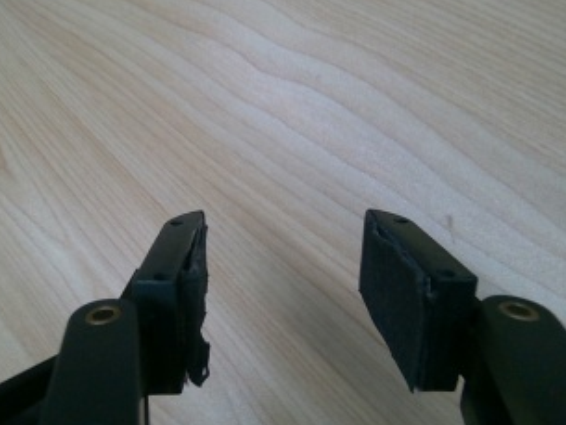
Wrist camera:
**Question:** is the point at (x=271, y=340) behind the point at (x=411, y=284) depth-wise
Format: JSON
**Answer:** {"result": true}

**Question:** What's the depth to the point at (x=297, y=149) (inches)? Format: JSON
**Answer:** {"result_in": 6.2}

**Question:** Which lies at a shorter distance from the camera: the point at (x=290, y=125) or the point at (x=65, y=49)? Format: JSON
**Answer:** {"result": "point at (x=290, y=125)"}

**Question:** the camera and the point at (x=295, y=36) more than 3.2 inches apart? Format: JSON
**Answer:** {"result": true}

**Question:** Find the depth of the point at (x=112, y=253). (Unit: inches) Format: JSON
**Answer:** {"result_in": 6.0}

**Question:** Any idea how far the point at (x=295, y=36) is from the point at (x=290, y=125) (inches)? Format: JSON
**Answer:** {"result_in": 1.7}

